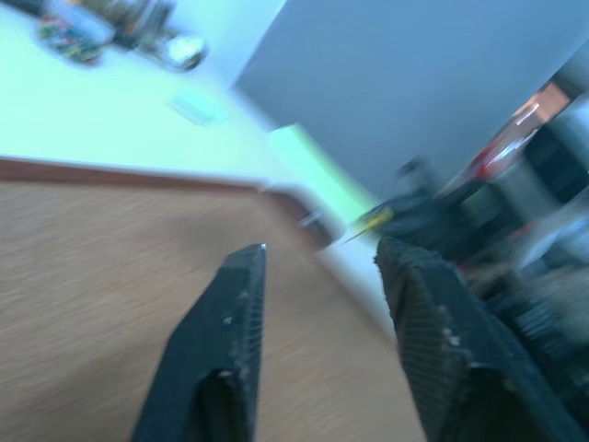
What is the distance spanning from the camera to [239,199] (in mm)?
353

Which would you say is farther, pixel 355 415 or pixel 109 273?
pixel 355 415

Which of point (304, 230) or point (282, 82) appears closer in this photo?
point (304, 230)

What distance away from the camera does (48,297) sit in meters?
0.15

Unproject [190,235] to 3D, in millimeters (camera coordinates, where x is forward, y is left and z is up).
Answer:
(255, 74, -9)

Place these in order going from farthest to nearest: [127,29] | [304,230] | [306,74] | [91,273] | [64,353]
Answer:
[306,74], [127,29], [304,230], [91,273], [64,353]

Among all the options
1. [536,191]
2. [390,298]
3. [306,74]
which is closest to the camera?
[390,298]

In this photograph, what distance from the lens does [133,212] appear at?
235mm

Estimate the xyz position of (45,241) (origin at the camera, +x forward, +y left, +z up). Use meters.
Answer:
(0.174, 0.121, -0.009)

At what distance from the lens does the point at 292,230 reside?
0.38 metres

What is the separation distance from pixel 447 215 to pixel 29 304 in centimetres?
23.2

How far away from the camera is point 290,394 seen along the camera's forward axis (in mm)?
201

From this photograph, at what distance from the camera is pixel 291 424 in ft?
0.61

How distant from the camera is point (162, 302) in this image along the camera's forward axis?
0.19 m

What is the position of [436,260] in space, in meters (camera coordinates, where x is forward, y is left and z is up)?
(0.082, -0.033, -0.008)

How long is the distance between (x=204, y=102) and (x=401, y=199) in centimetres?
39.9

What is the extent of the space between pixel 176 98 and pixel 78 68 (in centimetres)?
13.1

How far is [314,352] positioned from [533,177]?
0.17 m

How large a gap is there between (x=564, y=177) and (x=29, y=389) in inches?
10.22

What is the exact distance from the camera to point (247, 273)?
7.7 centimetres

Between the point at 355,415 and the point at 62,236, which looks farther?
the point at 355,415

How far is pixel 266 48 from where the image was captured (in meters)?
0.87

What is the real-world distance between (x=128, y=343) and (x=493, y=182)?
0.23 meters
